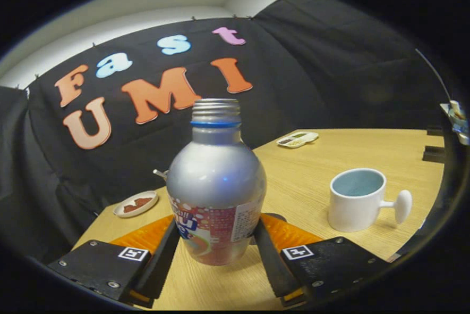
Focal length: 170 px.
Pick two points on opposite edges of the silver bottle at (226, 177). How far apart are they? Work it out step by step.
Physical size ≈ 5.8 cm
Edges: (169, 195), (262, 167)
Apparent size = √((262 - 169)² + (195 - 167)²) = 97 px
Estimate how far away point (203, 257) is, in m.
0.12
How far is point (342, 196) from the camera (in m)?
0.13
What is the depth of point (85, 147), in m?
0.70
